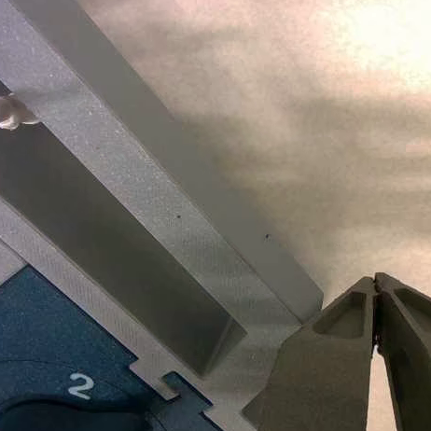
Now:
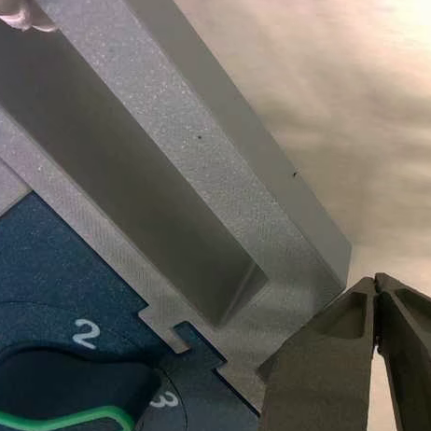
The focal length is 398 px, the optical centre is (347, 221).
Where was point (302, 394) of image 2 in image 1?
on the gripper
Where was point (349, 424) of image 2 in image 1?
on the gripper
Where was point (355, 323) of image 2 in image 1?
on the gripper
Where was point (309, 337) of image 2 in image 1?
on the gripper
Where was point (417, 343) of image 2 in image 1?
on the gripper
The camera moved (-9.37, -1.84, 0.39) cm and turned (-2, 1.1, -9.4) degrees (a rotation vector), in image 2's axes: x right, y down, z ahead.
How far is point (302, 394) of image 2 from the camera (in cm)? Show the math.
Match in image 1: it moves with the camera, so can't triangulate
Estimated depth ~ 7.0 cm
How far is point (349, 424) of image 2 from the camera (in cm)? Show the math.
Match in image 1: it moves with the camera, so can't triangulate
Estimated depth ~ 6.9 cm
